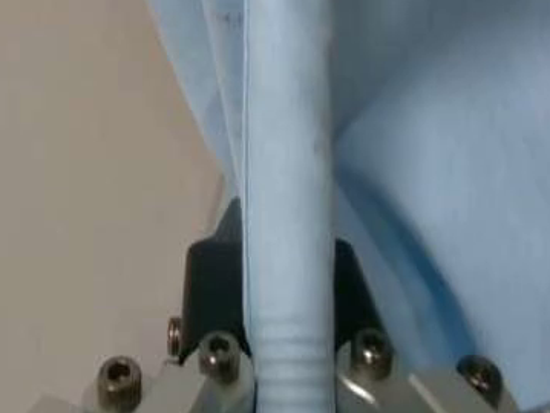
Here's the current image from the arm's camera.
The spot at (16,181) is at a depth of 0.533 meters.
In camera coordinates, the spot at (13,259) has a depth of 0.513 meters.
From the lens, the spot at (123,250) is about 0.542 meters away.
From the viewpoint of this photo, the spot at (9,60) is 0.553 meters away.
From where the picture was taken, the spot at (25,6) is about 0.583 meters away.
